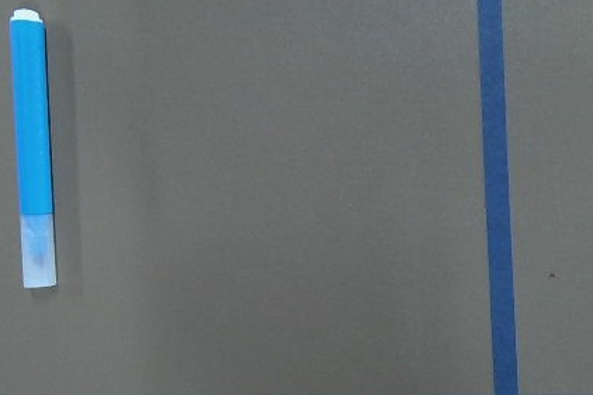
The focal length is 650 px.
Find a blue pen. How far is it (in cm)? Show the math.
Location: (25, 27)
Opposite edges: (26, 8), (40, 286)
Size in pixels = sqrt((40 - 26)**2 + (286 - 8)**2) = 278 px
Physical size ~ 13.4 cm
Depth = focal length * physical size / size in pixels = 650 * 13.4 / 278 = 31.3 cm
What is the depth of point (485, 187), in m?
0.284
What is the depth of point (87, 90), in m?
0.318
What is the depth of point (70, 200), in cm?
32.1
